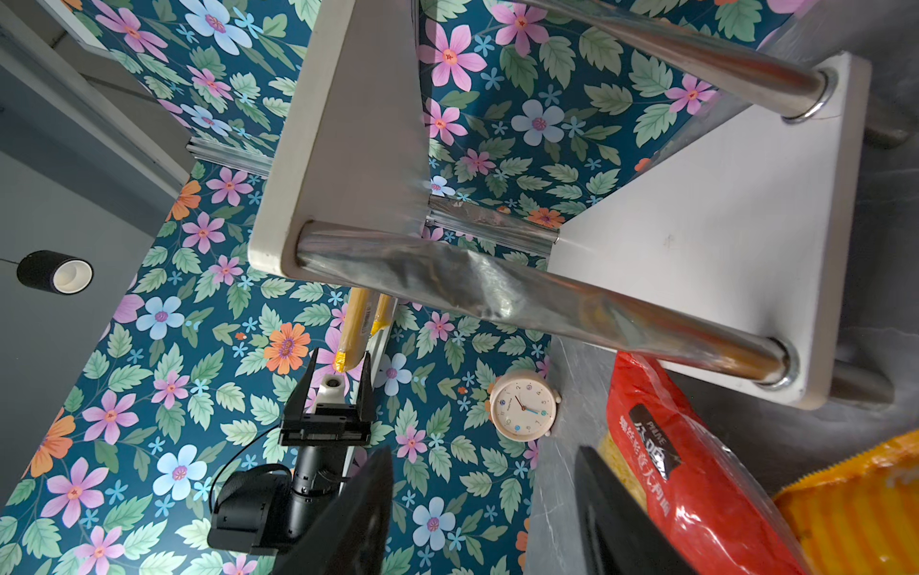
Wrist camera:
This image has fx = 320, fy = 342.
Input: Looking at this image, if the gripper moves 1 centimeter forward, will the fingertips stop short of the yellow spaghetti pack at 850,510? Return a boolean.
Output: true
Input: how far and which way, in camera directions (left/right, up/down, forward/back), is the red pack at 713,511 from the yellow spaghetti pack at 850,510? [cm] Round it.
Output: left by 4 centimeters; down by 3 centimeters; forward by 4 centimeters
